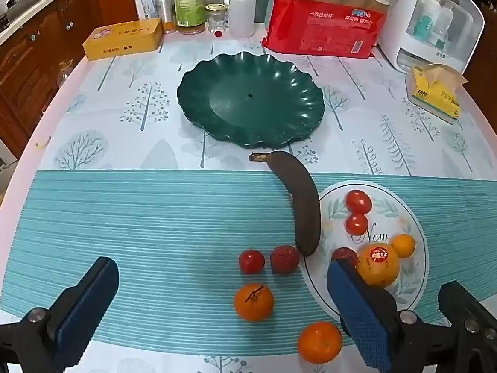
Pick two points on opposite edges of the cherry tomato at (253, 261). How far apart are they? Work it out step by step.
Physical span ≈ 2.9 cm
Edge pixels: (238, 263), (265, 260)
Span in the image = sqrt((265 - 238)^2 + (263 - 260)^2) = 27 px
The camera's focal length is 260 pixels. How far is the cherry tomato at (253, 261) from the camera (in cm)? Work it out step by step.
Depth = focal length * physical span / span in the image = 260 * 2.9 / 27 = 27.9 cm
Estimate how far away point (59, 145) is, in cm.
38.6
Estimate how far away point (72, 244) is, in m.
0.296
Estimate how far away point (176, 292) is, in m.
0.268
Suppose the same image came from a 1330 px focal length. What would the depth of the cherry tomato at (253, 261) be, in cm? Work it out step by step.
Depth = focal length * physical span / span in the image = 1330 * 2.9 / 27 = 142.9 cm
